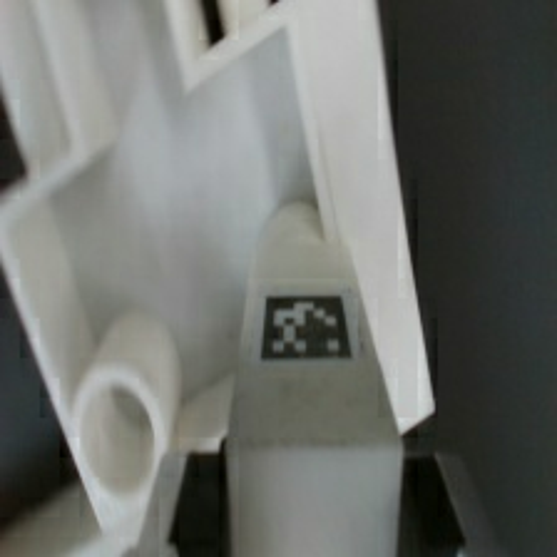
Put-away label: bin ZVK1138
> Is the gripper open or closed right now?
Can't tell from this view
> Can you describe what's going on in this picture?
A pale gripper finger with a square black-and-white marker reaches up from the bottom, over or against a white, plastic-looking part. The part has raised edges, openings near the top and a hollow round tube at the lower left. The view is close up and rather blurry.
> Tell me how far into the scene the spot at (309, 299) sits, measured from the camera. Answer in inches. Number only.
3.6
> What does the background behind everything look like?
It is a plain, dark grey area with no clear detail.
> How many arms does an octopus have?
An octopus has eight arms.
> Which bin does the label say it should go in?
It should go in bin ZVK1138.
